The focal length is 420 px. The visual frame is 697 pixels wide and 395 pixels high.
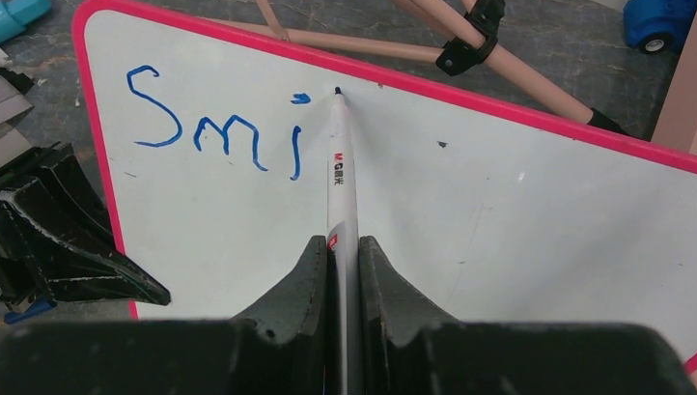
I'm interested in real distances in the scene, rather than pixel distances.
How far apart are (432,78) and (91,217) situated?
32.1cm

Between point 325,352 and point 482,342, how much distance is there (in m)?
0.071

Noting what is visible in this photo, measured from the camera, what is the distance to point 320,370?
9.3 centimetres

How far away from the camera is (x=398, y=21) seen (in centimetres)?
43.2

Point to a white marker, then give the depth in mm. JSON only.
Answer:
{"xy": [341, 176], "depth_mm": 149}

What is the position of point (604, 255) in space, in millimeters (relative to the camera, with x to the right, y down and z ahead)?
(119, 27, 191)

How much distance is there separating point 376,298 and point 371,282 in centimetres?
1.0

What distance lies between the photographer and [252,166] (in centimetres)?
21.9

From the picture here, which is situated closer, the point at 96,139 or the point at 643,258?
the point at 643,258

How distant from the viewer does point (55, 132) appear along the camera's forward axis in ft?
1.364

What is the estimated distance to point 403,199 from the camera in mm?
205

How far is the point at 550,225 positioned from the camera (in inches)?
7.51

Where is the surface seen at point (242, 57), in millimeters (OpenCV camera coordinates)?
(-47, -63, 187)

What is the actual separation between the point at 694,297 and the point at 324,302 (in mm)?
192

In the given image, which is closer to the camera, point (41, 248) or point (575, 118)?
point (41, 248)

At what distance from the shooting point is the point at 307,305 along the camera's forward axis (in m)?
0.085

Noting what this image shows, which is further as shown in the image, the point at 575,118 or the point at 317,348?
the point at 575,118

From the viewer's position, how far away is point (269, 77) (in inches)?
7.44
